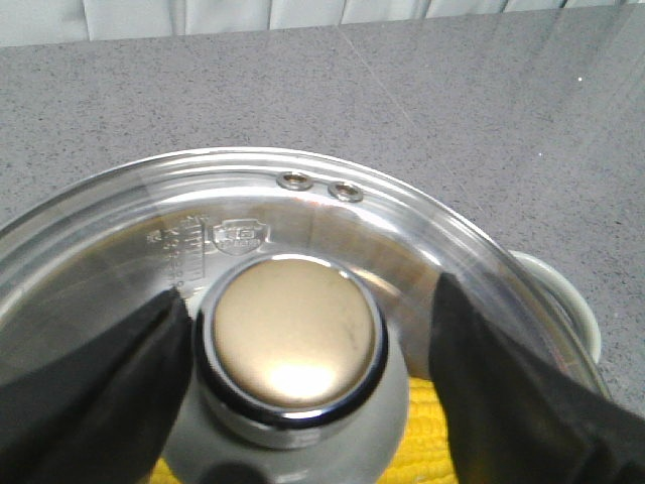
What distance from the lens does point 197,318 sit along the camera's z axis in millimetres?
114

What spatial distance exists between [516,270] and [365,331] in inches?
5.03

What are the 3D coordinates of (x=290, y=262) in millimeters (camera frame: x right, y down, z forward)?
(-8, 11, 124)

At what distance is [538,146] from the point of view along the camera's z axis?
51.2 centimetres

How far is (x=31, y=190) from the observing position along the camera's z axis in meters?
0.366

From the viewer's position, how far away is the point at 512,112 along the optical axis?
54.6 centimetres

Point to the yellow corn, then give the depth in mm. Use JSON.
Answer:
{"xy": [427, 433], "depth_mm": 203}

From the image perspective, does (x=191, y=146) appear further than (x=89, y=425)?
Yes

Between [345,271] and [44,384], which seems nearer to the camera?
[44,384]

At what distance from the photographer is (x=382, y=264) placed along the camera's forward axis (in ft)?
0.766

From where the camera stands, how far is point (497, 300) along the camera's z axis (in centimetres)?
21.2

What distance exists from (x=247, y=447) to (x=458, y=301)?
0.057m

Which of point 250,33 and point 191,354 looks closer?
point 191,354

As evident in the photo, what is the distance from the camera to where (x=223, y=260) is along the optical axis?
0.774 feet

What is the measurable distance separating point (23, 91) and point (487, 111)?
451mm

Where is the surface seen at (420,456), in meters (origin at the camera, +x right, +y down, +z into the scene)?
(0.039, 0.094, 0.199)

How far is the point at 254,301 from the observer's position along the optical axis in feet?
0.376

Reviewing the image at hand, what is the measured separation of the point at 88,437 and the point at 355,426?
0.215 ft
